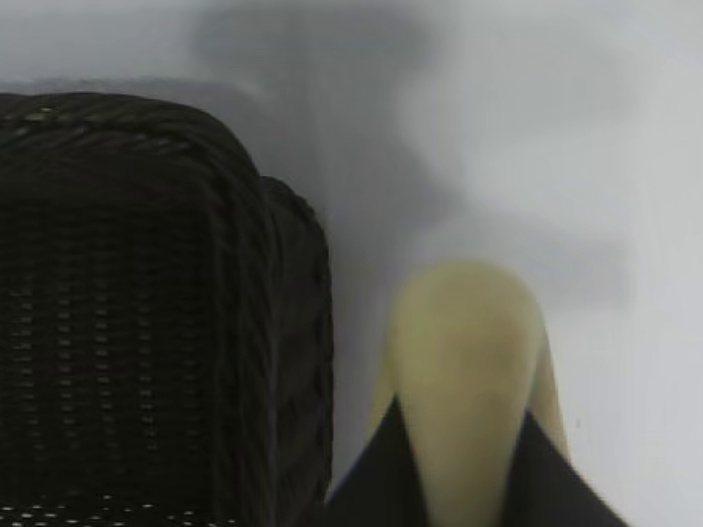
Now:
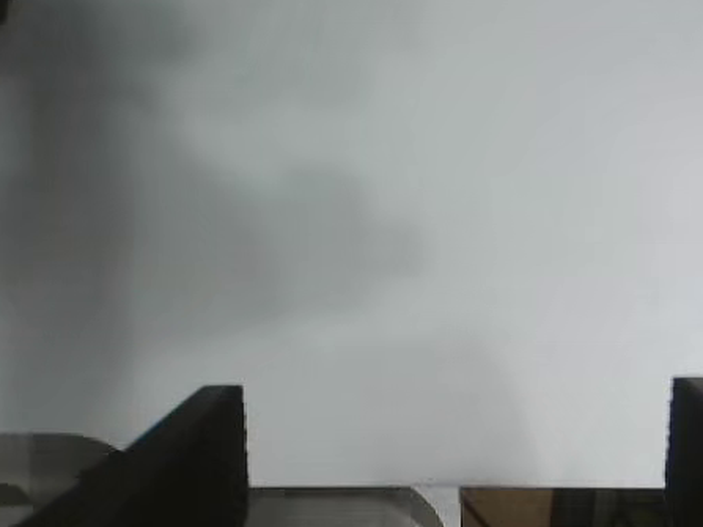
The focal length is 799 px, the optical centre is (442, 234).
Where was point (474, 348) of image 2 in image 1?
out of view
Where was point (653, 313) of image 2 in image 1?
out of view
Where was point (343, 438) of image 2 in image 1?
out of view
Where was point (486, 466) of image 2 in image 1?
out of view
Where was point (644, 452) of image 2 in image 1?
out of view
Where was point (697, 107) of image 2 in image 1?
out of view
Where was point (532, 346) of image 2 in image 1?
out of view
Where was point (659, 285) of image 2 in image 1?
out of view
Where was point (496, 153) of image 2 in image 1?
out of view
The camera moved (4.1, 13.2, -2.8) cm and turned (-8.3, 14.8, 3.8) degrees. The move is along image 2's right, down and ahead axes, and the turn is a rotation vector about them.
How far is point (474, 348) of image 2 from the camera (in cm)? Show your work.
In image 1: out of view, so can't triangulate
Estimated depth ≈ 43.4 cm
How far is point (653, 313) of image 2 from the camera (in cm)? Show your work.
In image 1: out of view, so can't triangulate
Estimated depth ≈ 42.9 cm
